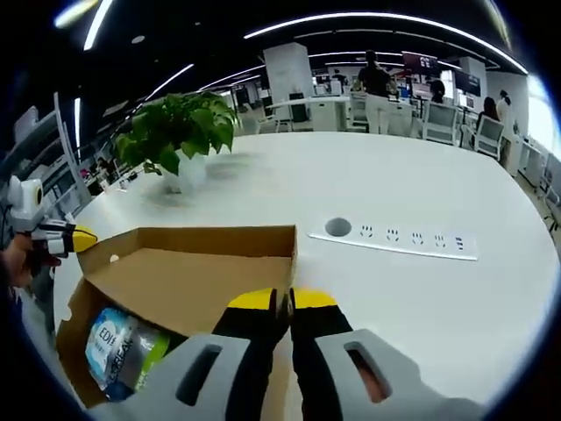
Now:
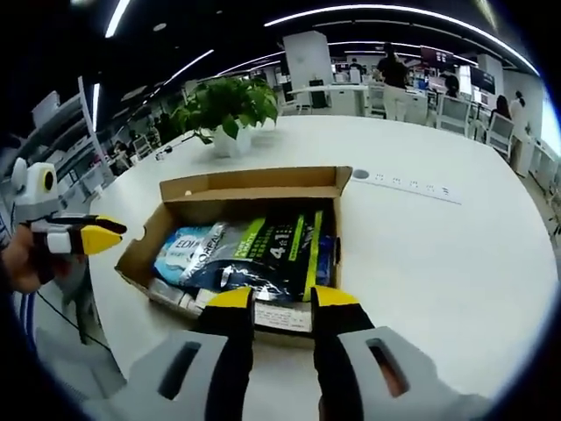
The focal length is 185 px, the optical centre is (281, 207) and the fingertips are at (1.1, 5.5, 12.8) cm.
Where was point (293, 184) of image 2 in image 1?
[233, 250]
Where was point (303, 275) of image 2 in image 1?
out of view
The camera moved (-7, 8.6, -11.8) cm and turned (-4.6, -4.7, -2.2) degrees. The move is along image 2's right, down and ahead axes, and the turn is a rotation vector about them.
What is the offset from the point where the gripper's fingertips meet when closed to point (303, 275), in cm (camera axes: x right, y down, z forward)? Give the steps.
In image 1: out of view, so can't triangulate
Estimated depth ≈ 15.5 cm
Right of the camera ≈ 2.0 cm
Down from the camera ≈ 6.1 cm
From the fingertips = (right, down, depth) - fingertips = (2.0, 6.1, 15.5) - (1.1, 5.5, 12.8) = (0.9, 0.6, 2.7) cm
Between the fingers? no
